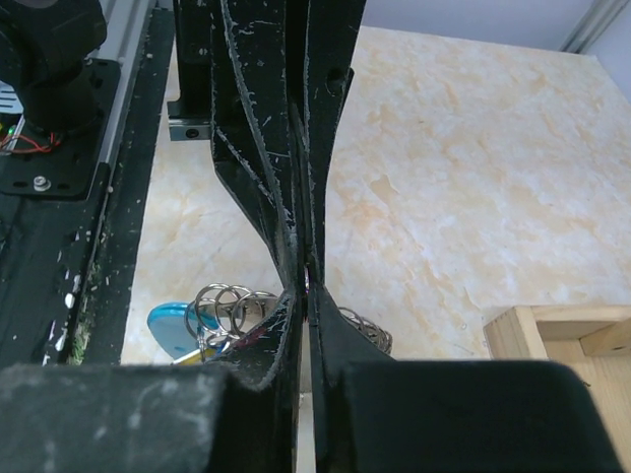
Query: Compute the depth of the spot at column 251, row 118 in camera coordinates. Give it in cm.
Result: Approximately 13.2 centimetres.
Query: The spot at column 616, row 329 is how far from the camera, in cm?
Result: Somewhere near 33.1 centimetres.
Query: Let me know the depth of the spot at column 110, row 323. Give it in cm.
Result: It's roughly 32.5 centimetres from the lens.
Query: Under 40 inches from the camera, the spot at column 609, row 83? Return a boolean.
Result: true
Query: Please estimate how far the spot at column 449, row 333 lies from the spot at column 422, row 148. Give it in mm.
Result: Close to 232 millimetres.
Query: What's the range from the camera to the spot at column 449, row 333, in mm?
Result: Around 357 millimetres.
